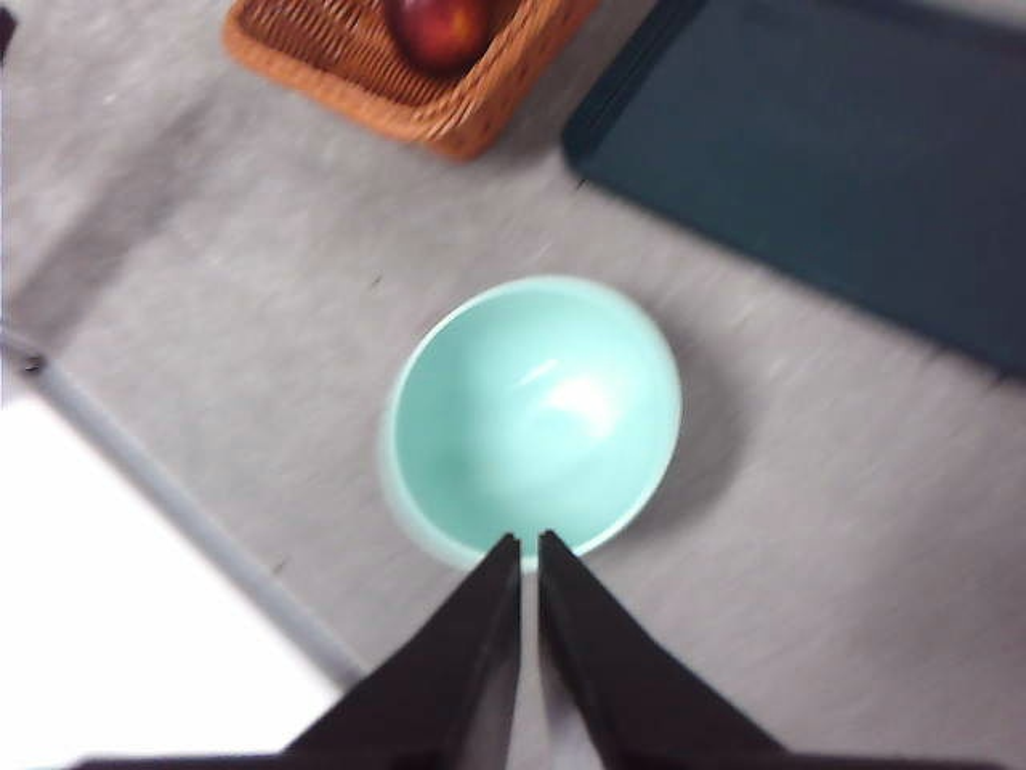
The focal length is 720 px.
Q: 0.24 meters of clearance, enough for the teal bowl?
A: Yep
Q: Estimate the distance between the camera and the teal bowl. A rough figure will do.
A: Around 0.35 meters
